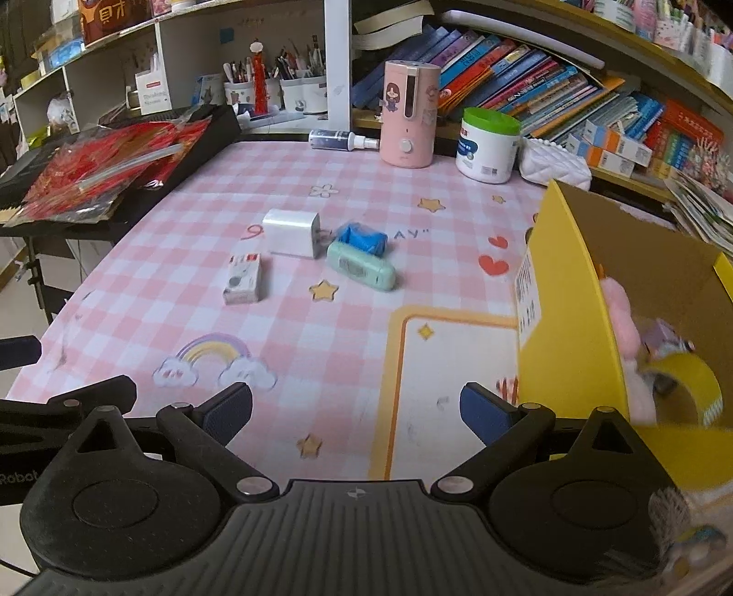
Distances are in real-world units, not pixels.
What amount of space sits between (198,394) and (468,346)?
0.21m

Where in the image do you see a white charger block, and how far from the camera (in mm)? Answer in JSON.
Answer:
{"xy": [291, 233], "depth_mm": 317}

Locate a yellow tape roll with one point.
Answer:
(687, 385)

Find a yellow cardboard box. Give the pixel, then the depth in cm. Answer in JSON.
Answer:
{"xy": [568, 316], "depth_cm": 17.6}

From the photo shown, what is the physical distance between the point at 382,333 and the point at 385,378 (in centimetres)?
4.2

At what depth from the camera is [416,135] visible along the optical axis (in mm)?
452

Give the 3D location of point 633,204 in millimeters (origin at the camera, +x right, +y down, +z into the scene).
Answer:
(565, -202, 495)

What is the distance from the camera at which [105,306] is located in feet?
0.96

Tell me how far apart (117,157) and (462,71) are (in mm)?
630

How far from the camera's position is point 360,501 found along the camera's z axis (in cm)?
5.2

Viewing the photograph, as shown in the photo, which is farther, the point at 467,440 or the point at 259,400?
the point at 259,400

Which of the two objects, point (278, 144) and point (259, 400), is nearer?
point (259, 400)

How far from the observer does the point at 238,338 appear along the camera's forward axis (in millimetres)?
271

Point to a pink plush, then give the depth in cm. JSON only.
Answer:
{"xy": [623, 321], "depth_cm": 21.9}

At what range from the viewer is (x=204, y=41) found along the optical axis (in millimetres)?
615

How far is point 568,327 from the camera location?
0.17m

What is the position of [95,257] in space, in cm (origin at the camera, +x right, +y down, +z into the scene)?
(-99.0, -18.1, 103.9)

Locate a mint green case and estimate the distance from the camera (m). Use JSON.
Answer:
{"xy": [361, 266], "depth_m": 0.303}

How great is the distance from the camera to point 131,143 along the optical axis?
484 mm

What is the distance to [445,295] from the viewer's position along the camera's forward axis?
12.01 inches

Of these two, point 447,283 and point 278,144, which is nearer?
point 447,283

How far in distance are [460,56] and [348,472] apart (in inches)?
25.17
